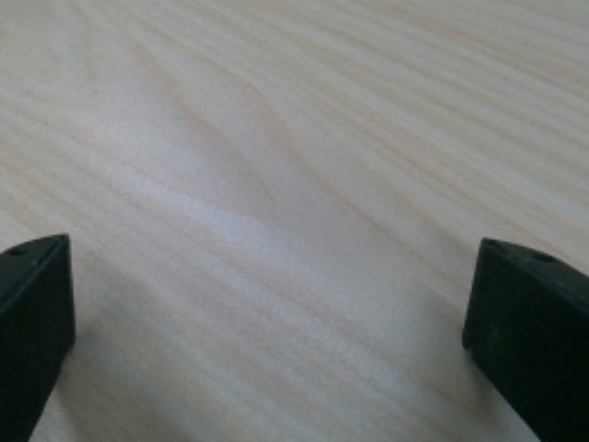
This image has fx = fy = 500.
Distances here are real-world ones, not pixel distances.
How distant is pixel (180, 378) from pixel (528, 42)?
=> 14 cm
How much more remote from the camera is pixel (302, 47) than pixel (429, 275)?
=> 3 cm
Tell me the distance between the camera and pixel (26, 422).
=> 7 cm
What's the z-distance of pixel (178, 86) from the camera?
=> 13 cm
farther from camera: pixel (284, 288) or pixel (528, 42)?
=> pixel (528, 42)
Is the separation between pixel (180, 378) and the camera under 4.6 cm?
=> no
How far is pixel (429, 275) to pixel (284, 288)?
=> 3 cm
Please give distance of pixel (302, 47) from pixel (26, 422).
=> 12 cm
